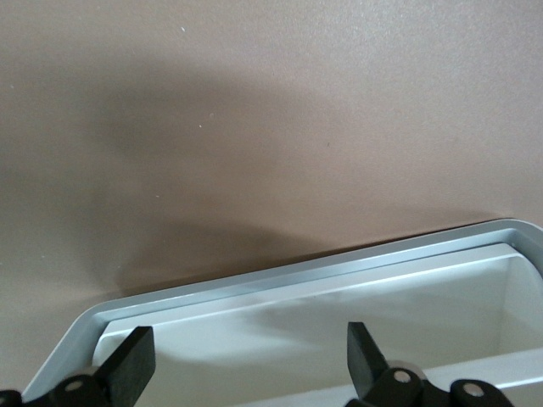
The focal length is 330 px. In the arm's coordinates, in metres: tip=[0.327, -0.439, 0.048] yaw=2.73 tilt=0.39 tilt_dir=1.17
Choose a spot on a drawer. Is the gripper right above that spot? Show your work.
Drawer: pixel (297, 279)
Spot straight below the gripper: (256, 276)
Offset right in the picture ≈ 0.025 m
Offset up in the picture ≈ -0.001 m
Picture right, in the arm's axes = (cos(yaw), sin(yaw)) = (cos(2.73), sin(2.73)) = (-0.916, 0.400)
Picture up, in the arm's axes = (-sin(yaw), cos(yaw)) = (-0.400, -0.916)
Move = offset right * picture right + offset up * picture up = 0.025 * (-0.916, 0.400) + (-0.001) * (-0.400, -0.916) = (-0.023, 0.011) m
Target = tip + move = (0.327, -0.439) + (-0.023, 0.011) = (0.304, -0.428) m
Distance to move = sqrt((-0.023)^2 + 0.011^2) = 0.025 m
Lined up (within 0.02 m)? 0.025 >= 0.02, so no
